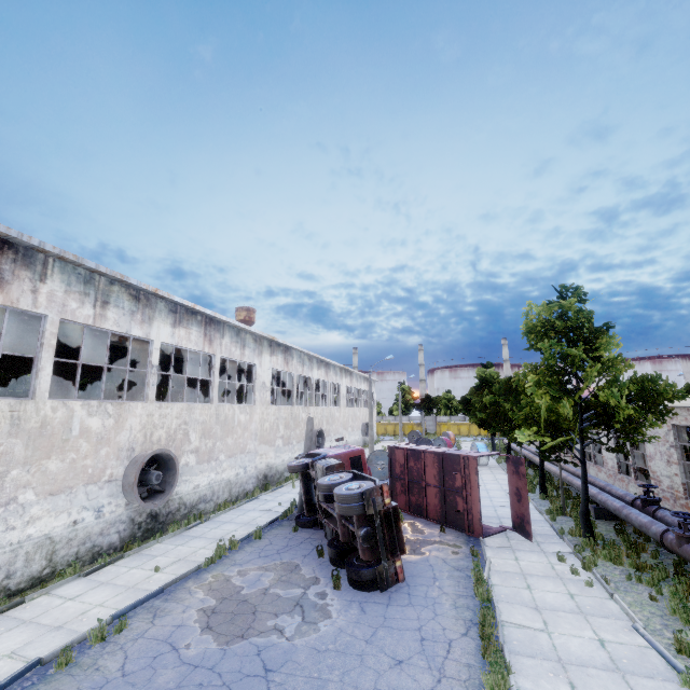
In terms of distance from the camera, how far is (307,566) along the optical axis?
11.3 m

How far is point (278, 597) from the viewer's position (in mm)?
9383

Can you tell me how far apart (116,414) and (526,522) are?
16.0 metres

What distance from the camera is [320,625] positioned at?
8.14 metres

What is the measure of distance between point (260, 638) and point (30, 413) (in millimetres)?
9050

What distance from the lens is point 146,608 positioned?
29.3 ft

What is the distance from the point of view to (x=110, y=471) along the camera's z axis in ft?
40.9

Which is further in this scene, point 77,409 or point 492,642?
point 77,409

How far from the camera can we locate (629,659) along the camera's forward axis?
6.96 meters

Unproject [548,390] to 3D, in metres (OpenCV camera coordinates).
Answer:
(8.43, 1.90, 14.31)

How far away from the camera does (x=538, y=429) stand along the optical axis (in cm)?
1387

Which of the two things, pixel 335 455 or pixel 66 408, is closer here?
pixel 66 408

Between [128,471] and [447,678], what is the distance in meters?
12.0

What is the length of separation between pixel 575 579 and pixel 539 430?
5.73 m

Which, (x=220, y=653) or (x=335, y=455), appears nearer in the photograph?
(x=220, y=653)

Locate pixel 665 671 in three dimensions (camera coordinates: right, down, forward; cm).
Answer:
(617, 628, 664)

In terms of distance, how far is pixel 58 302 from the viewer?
11156 millimetres

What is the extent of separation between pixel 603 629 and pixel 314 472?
33.0 ft

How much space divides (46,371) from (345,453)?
11.5 meters

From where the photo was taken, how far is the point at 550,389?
43.1 ft

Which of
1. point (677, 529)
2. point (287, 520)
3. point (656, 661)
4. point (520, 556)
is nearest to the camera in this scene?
point (656, 661)

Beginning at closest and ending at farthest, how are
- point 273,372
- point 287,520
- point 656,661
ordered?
point 656,661
point 287,520
point 273,372

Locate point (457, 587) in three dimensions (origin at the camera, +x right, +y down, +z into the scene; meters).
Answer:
(3.22, 6.92, 9.87)
